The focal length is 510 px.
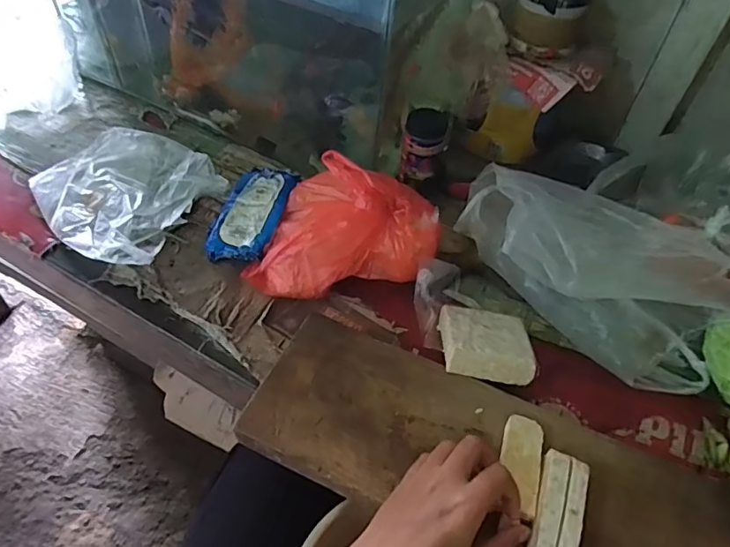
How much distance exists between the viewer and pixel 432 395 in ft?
1.616

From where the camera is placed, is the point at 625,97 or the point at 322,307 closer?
the point at 322,307

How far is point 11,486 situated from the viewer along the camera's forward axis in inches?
42.24

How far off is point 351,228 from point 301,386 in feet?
0.584

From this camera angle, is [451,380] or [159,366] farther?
[159,366]

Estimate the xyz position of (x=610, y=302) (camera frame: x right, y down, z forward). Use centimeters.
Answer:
(27.4, 3.2, 58.0)

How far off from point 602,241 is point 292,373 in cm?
34.3

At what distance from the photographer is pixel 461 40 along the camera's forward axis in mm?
686

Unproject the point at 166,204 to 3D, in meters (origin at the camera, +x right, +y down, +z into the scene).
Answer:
(-0.262, -0.091, 0.672)

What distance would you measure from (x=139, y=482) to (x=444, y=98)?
0.983 m

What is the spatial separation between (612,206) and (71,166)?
69.3 centimetres

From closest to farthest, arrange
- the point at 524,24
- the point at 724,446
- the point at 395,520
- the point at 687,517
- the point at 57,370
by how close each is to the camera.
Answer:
the point at 395,520 → the point at 687,517 → the point at 724,446 → the point at 524,24 → the point at 57,370

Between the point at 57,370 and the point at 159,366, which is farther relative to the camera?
the point at 57,370

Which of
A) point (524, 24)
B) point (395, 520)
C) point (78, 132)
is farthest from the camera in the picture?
point (78, 132)

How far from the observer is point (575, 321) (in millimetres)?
566

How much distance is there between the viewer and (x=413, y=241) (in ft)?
1.825

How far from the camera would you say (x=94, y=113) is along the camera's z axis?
81.1 cm

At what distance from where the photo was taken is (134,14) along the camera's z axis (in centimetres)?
79.0

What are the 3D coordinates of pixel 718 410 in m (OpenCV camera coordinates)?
(0.357, 0.139, 0.529)

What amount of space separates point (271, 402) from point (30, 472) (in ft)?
3.093

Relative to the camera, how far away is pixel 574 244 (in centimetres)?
52.7

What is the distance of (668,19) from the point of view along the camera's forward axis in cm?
69.5

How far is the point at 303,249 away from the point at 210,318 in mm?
130
